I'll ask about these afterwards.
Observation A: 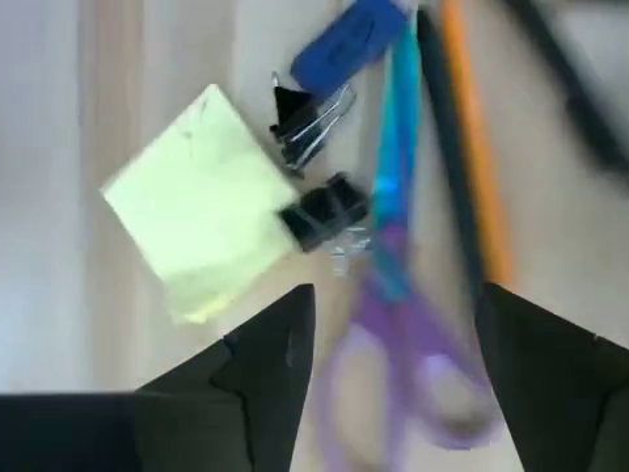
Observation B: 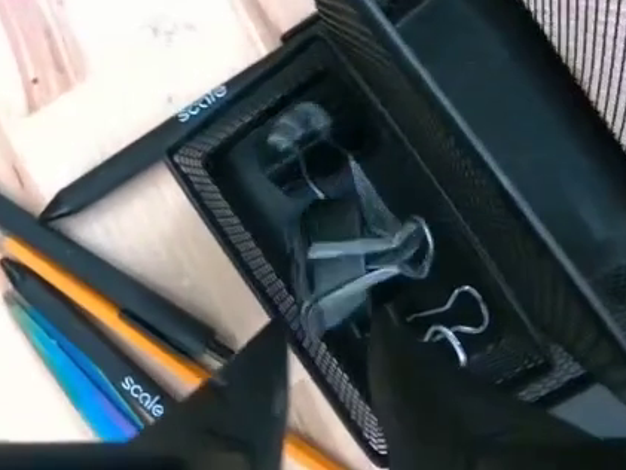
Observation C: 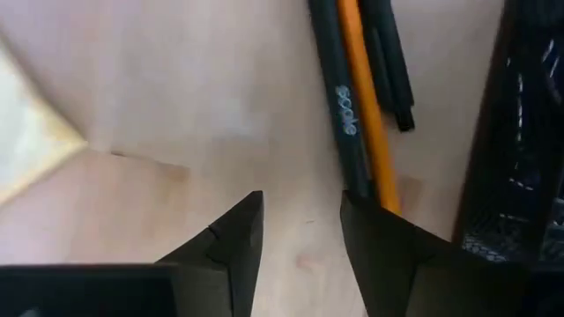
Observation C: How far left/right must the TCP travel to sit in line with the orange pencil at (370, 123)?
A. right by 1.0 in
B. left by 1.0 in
A
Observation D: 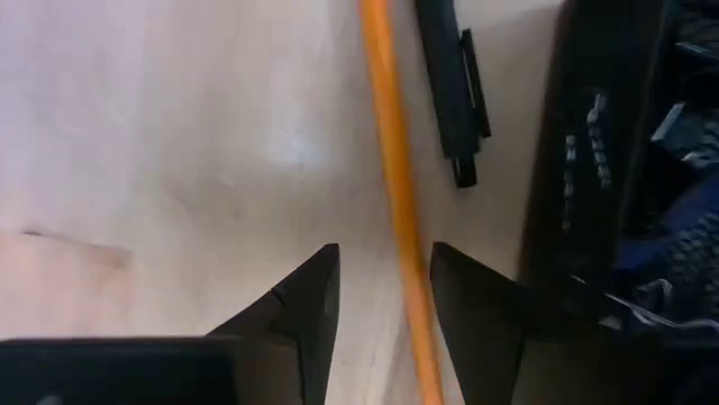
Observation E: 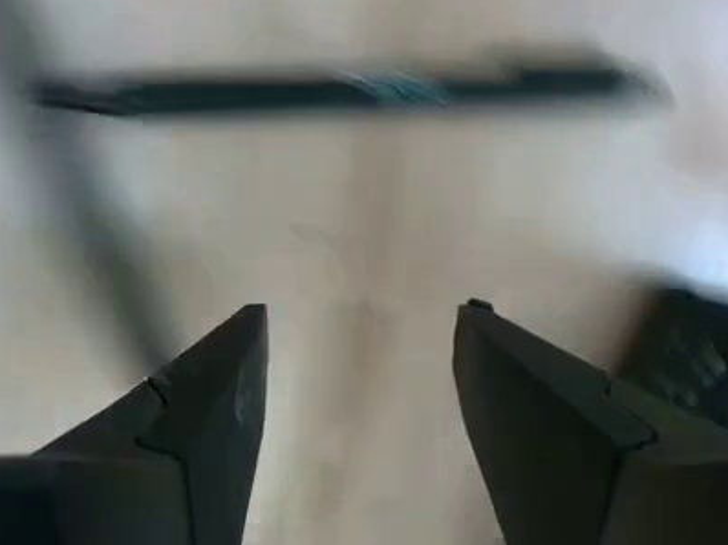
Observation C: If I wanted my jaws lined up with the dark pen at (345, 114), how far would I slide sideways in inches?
right by 0.6 in
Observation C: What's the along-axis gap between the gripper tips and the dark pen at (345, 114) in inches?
0.8 in
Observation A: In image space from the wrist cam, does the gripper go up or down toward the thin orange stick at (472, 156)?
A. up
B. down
A
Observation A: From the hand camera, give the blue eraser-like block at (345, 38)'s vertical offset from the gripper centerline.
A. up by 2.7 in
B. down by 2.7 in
A
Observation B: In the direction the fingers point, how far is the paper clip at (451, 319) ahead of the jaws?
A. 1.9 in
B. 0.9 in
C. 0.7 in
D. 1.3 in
A
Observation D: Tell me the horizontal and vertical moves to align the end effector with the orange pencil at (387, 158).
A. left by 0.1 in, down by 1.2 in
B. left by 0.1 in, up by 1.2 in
B
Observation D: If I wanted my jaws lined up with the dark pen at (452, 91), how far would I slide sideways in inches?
right by 0.6 in
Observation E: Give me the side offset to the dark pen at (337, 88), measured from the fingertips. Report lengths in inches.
left by 0.2 in
